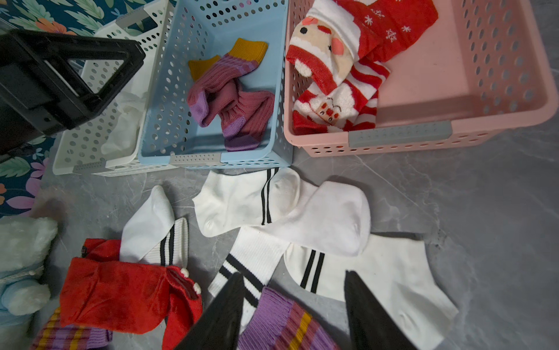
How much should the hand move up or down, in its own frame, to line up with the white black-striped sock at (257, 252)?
down by 5.0 in
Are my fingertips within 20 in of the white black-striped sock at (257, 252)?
yes
